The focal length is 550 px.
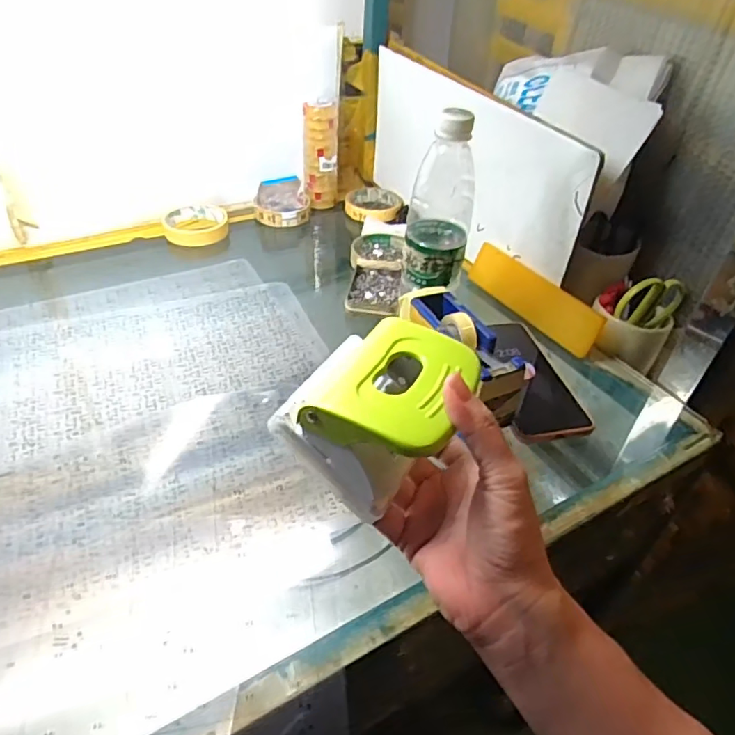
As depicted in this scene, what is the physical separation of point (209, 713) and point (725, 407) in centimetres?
56.4

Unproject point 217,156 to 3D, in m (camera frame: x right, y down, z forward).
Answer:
(-0.246, -0.345, 0.899)

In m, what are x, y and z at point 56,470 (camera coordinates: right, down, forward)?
(-0.249, 0.082, 0.438)

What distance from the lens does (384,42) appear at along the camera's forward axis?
788mm

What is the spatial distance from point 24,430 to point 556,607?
17.36 inches

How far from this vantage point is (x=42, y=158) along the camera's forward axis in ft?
2.63

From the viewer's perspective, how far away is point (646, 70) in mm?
584

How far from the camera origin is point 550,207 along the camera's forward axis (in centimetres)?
59.6

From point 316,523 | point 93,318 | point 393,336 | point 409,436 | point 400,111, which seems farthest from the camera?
point 400,111

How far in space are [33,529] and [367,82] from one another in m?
0.74

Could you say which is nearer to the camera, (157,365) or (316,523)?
(316,523)

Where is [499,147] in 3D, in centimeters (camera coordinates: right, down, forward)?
(15.6, -26.1, 65.0)

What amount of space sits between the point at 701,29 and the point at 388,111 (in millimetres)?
419

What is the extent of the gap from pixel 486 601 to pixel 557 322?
40.9 cm

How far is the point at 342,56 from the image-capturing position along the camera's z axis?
812 mm

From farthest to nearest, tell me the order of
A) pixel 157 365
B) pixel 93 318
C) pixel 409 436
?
1. pixel 93 318
2. pixel 157 365
3. pixel 409 436

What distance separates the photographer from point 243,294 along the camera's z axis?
2.149 ft

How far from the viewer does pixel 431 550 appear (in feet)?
1.00

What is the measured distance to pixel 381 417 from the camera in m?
0.27

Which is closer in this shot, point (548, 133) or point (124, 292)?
point (548, 133)

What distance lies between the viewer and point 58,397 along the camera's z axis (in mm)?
503

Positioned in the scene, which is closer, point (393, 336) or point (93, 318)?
point (393, 336)

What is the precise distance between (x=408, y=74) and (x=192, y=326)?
467mm
